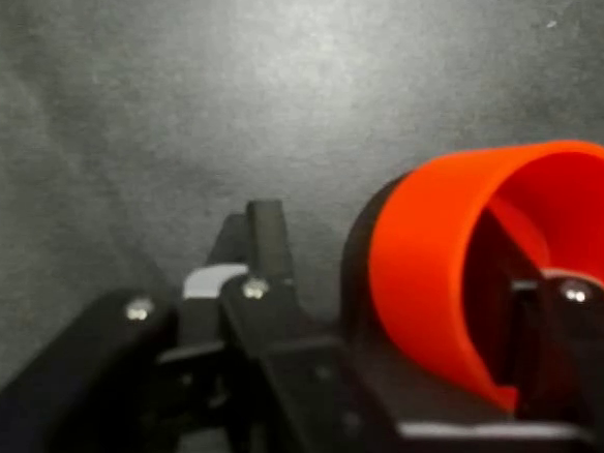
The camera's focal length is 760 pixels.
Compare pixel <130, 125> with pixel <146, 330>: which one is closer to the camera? Should be pixel <146, 330>.
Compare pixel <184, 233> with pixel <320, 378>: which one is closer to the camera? Should be pixel <320, 378>.
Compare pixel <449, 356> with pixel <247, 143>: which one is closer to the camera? Should be pixel <449, 356>.
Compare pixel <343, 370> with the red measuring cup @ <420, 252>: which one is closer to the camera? Should be pixel <343, 370>.
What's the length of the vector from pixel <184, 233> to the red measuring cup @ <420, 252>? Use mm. Approximately 54mm.
